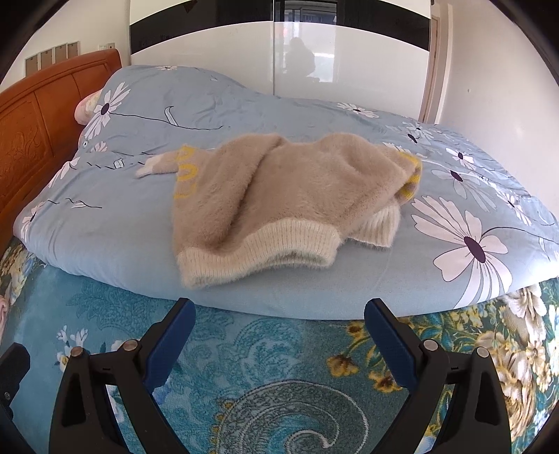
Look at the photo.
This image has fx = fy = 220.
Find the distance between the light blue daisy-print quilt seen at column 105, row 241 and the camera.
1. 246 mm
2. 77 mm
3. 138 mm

1.

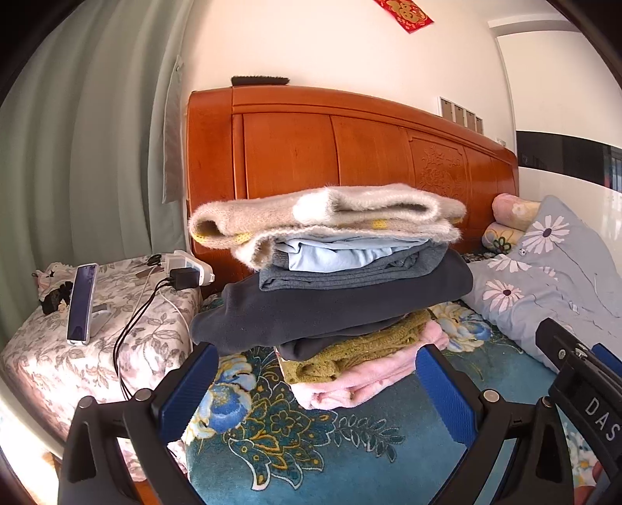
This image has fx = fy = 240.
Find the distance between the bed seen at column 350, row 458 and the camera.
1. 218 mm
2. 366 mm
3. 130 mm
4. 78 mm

1.

